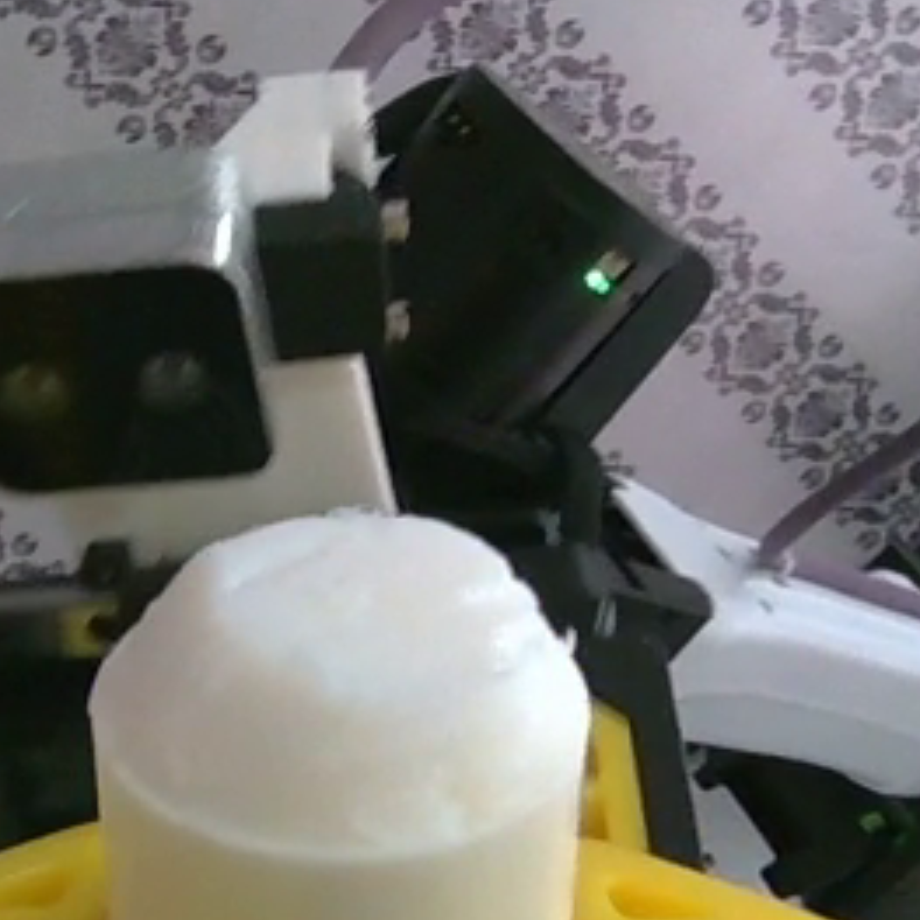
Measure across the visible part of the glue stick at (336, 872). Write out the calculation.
True size ≈ 2.1 cm
Opposite edges: (110, 872), (571, 872)
Size in the image = 571 - 110 = 461 px
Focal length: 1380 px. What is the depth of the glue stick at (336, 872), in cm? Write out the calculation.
Distance = focal length · true size / size in the image = 1380 · 2.1 / 461 = 6.3 cm
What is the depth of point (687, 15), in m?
0.693
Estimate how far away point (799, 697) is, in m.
0.392
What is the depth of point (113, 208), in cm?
17.0
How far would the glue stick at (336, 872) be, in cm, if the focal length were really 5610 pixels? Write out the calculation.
Distance = focal length · true size / size in the image = 5610 · 2.1 / 461 = 25.6 cm
